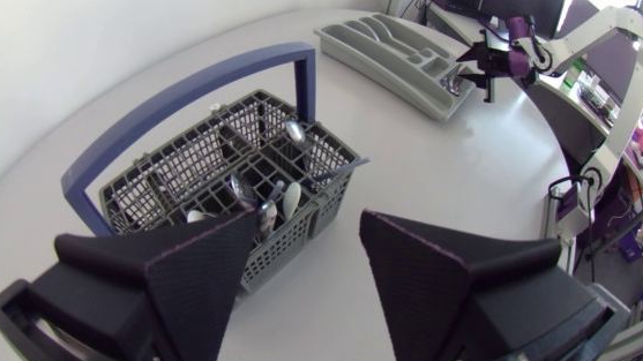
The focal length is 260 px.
The spot at pixel column 229, row 130 is how far from the camera? Tell me briefly.
Approximately 24.7 centimetres.
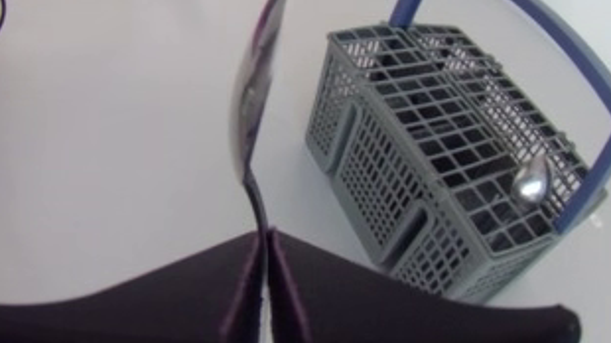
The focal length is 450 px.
The spot at pixel column 365, row 8 is how far from the camera? Tell me briefly.
Approximately 63.5 centimetres.
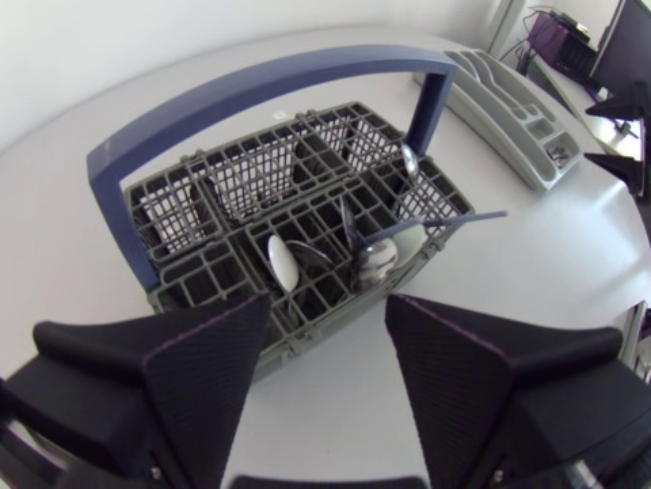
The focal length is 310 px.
The spot at pixel column 438, row 116 is how far from the camera? Tell me briefly.
Approximately 19.8 centimetres.
